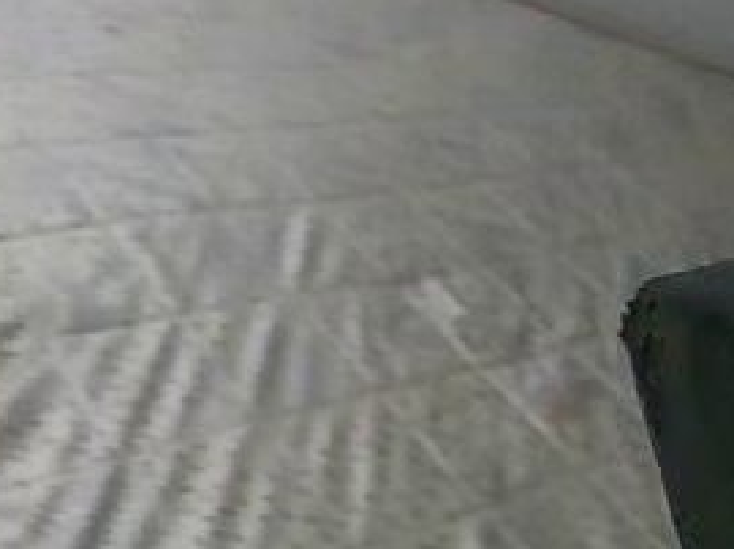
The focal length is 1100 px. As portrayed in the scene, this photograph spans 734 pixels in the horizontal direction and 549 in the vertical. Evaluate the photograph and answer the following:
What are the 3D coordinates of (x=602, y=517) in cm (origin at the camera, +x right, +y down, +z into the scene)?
(13.5, 14.3, 69.5)

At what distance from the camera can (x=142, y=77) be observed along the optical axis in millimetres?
896

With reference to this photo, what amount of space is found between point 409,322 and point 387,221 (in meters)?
0.116

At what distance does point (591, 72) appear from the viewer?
4.067ft

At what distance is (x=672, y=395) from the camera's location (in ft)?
0.337

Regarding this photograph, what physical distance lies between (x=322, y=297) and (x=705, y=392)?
66.1 centimetres

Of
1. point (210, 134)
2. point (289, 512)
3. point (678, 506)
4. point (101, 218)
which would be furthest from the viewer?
point (210, 134)

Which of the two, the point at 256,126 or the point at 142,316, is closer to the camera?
the point at 142,316

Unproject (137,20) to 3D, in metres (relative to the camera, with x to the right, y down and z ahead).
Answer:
(-0.207, -0.229, 0.974)

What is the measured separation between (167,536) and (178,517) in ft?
0.046

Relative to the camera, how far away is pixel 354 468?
25.33 inches

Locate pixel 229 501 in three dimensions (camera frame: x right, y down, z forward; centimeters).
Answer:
(-7.3, 12.0, 58.6)

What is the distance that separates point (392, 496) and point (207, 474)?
108mm

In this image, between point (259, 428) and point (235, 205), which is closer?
point (259, 428)

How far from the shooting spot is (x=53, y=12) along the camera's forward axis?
0.928 m

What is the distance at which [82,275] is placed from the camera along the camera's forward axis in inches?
26.79

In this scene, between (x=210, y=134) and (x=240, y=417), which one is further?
(x=210, y=134)

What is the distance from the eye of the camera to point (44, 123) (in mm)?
796

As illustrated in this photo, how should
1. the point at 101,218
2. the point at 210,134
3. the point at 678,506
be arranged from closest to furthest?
the point at 678,506, the point at 101,218, the point at 210,134

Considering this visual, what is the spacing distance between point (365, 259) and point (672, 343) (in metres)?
0.708

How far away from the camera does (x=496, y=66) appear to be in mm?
1167

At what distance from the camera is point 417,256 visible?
0.838 metres
